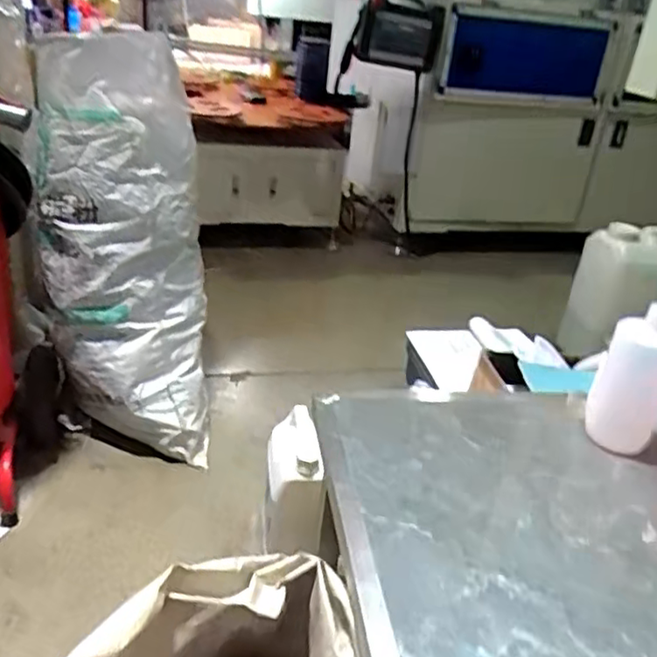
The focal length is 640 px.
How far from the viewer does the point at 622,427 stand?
0.886 m

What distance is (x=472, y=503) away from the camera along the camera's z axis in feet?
2.513

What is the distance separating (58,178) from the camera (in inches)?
50.49

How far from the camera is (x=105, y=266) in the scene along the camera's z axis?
1299 mm

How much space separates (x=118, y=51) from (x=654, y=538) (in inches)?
48.56

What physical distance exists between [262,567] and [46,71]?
1.060 m

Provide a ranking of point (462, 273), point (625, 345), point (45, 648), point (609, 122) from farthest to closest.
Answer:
point (462, 273), point (609, 122), point (45, 648), point (625, 345)

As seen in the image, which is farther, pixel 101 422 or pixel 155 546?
pixel 101 422

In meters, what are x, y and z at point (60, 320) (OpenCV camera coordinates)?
(-0.572, -0.017, 1.371)

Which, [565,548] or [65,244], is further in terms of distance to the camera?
[65,244]

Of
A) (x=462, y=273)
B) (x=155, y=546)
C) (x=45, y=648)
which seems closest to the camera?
(x=45, y=648)

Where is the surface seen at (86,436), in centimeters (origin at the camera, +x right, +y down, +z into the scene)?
(-55.2, 24.5, 146.4)

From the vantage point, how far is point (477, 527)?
729 mm

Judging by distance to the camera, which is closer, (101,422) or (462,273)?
(101,422)

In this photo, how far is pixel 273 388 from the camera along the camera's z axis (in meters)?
1.753

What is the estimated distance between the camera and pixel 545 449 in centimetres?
87.9

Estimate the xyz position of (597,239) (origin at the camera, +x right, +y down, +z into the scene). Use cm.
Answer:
(76.3, -25.4, 180.9)

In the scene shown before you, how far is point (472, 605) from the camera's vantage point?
632 millimetres

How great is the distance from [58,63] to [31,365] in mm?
642

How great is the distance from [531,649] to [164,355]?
978 mm

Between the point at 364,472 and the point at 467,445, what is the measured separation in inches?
6.78

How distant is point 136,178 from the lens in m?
1.307

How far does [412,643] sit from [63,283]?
1.035m
